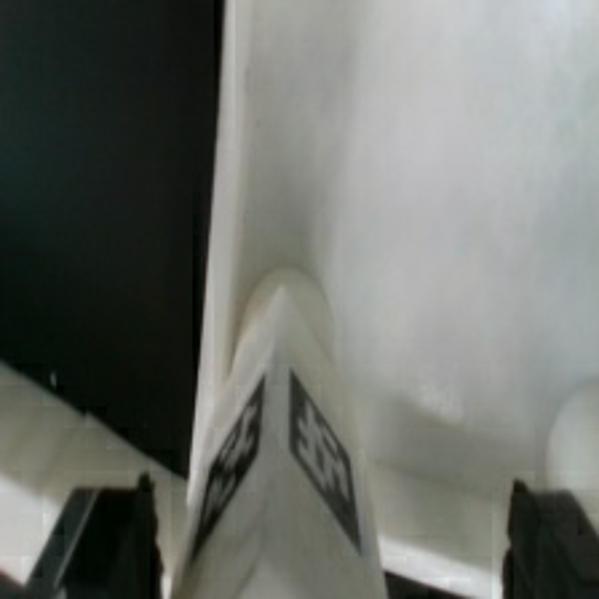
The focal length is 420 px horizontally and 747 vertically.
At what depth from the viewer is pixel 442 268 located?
0.466 feet

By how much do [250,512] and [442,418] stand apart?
0.345ft

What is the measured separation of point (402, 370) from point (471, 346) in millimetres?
24

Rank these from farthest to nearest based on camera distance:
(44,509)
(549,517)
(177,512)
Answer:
1. (177,512)
2. (44,509)
3. (549,517)

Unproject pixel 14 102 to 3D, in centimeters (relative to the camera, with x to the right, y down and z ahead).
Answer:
(-9.0, -3.4, 13.2)

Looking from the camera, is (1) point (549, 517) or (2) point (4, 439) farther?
(2) point (4, 439)

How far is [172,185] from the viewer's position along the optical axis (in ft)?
0.449

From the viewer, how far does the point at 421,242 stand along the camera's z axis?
0.140 m

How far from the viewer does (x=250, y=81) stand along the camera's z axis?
130 mm

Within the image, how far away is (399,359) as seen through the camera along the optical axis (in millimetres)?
148

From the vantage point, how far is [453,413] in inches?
6.00

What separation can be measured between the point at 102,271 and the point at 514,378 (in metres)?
0.144

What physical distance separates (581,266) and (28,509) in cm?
18.1

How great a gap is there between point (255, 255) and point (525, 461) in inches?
4.24

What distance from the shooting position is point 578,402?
0.498ft

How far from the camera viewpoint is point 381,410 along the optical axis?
15.2 cm

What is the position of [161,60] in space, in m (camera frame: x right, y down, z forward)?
(-0.043, -0.040, 0.130)

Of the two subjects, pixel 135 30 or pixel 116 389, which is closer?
pixel 135 30

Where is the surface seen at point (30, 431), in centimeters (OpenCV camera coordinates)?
(-8.8, 2.5, 13.6)

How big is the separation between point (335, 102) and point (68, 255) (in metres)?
0.093

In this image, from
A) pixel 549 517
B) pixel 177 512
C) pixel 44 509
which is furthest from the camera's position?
pixel 177 512

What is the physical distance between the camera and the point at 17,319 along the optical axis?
145 millimetres
